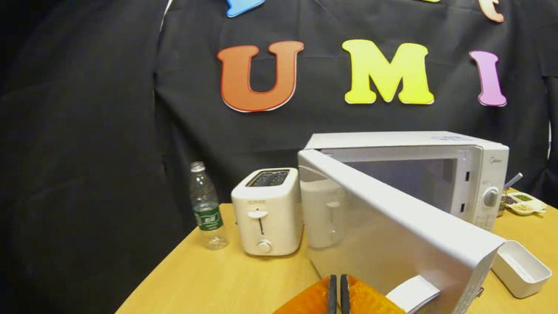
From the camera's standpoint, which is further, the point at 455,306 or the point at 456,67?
the point at 456,67

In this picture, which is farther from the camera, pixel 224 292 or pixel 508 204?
pixel 508 204

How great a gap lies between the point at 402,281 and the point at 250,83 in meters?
0.796

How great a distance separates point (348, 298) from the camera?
3.87 inches

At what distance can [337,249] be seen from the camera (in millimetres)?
238

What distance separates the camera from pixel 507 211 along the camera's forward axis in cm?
41.4

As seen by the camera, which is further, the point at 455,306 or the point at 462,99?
the point at 462,99

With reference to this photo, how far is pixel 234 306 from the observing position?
1.004 feet

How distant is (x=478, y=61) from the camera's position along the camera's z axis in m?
0.635

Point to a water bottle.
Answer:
[204, 206]

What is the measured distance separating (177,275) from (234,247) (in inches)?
6.34

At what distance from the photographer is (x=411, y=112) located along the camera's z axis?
2.435 ft

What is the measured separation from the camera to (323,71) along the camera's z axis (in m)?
0.764

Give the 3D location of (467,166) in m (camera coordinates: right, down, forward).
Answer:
(0.343, 0.014, 0.331)

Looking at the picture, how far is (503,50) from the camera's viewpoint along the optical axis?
22.51 inches

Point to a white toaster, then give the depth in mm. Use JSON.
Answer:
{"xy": [267, 210], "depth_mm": 425}

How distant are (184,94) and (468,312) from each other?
39.43 inches

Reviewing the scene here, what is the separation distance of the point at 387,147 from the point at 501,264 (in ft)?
1.054

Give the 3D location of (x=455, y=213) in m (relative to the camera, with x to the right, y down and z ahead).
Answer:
(0.345, 0.127, 0.357)
